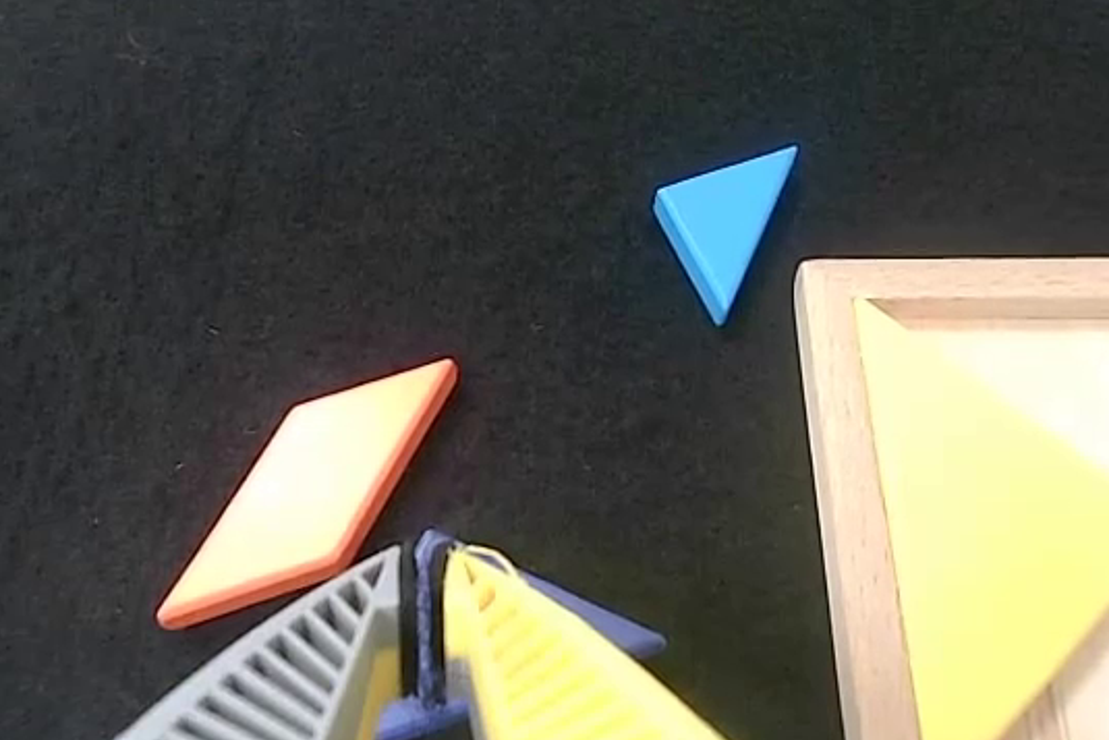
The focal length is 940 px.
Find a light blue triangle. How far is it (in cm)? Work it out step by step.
Location: (724, 222)
Edges: (655, 191), (762, 238)
Size in pixels = sqrt((762 - 655)**2 + (238 - 191)**2) = 117 px
Real size ~ 2.5 cm
Depth = focal length * real size / size in pixels = 940 * 2.5 / 117 = 20.1 cm
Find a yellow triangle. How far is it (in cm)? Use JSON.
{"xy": [977, 558], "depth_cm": 16.8}
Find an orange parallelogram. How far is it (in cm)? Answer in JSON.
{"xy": [314, 484], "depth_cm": 18.6}
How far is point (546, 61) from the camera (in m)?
0.236
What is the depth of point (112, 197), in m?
0.231
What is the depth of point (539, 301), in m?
0.206
